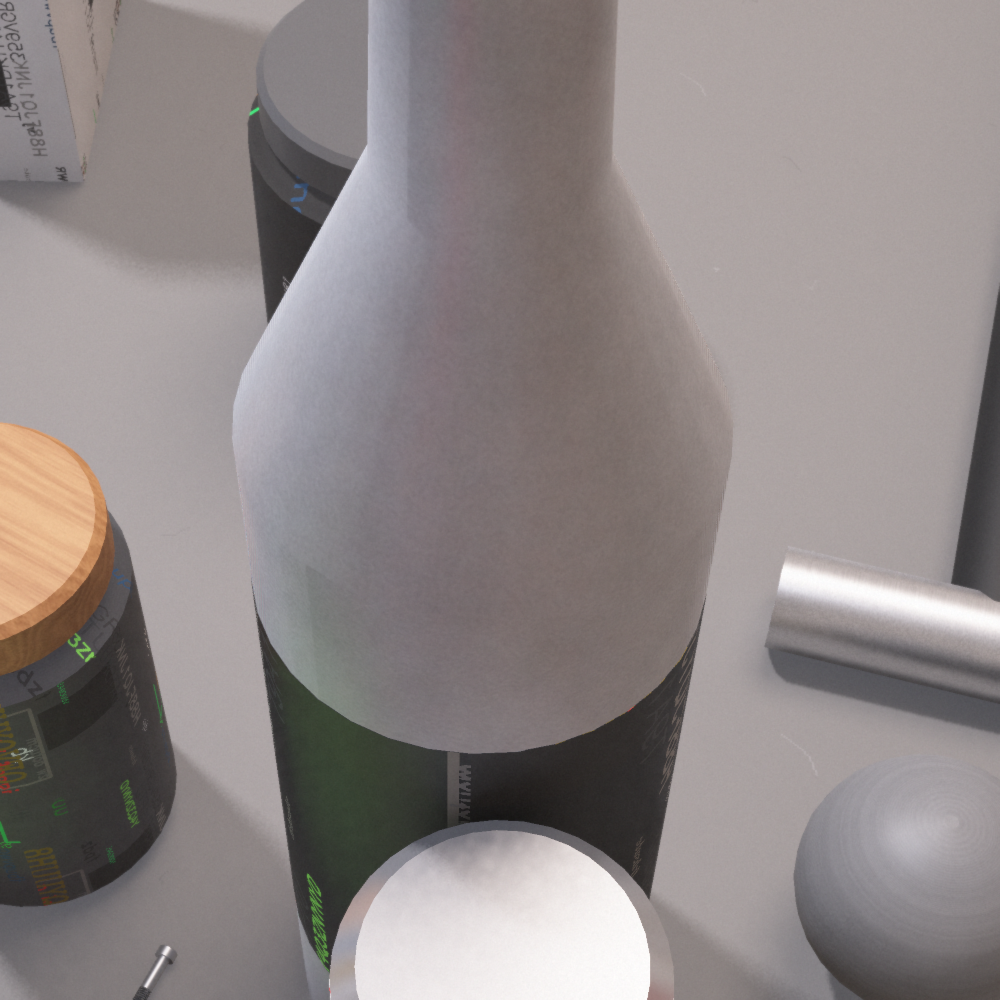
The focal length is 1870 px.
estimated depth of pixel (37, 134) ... 571 mm
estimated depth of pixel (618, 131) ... 608 mm
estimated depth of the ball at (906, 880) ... 385 mm
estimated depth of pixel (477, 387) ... 244 mm
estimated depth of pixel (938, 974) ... 386 mm
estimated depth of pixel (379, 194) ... 239 mm
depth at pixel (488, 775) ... 294 mm
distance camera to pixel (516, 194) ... 229 mm
